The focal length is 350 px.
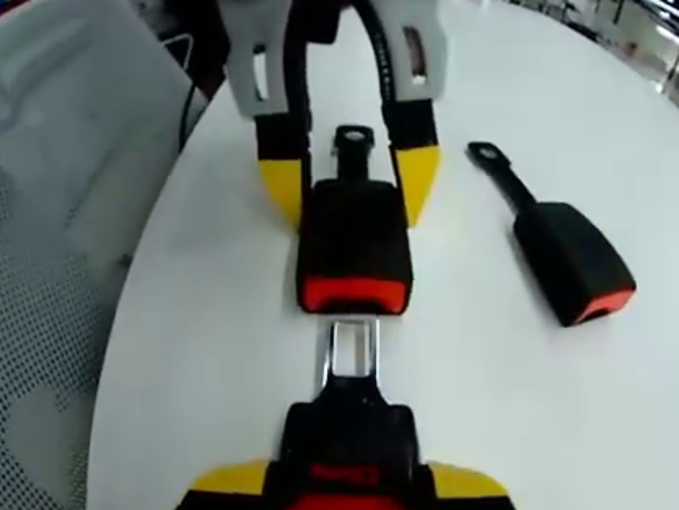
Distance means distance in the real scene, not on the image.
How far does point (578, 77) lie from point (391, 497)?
2.296 ft

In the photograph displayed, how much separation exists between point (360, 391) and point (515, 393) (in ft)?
0.240

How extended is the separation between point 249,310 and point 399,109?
0.114 m

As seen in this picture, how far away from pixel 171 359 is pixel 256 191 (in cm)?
11.4

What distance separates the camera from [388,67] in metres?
0.132

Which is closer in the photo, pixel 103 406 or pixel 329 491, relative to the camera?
pixel 329 491

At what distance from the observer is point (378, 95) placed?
0.299 m

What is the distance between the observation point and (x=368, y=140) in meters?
0.228

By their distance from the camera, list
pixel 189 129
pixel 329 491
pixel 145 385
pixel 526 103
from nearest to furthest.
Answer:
pixel 329 491 → pixel 145 385 → pixel 189 129 → pixel 526 103

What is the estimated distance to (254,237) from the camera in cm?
18.7

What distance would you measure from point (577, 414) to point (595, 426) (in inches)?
0.54

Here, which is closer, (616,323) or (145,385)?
(145,385)

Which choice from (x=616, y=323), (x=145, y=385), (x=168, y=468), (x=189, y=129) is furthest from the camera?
(x=189, y=129)

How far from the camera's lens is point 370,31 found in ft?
0.421

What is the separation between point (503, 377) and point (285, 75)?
16.5cm

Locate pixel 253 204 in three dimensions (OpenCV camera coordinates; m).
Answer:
(-0.051, -0.031, 0.203)

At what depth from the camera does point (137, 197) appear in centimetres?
22.3

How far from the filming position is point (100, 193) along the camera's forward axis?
0.195 m

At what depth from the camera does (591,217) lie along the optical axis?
21.0 cm

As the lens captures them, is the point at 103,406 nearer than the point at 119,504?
No

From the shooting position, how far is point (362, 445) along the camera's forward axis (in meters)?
0.102

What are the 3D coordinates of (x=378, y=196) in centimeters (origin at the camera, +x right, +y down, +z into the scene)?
(1.9, -2.9, 16.6)

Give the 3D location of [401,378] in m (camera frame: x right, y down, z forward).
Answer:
(0.027, 0.052, 0.138)
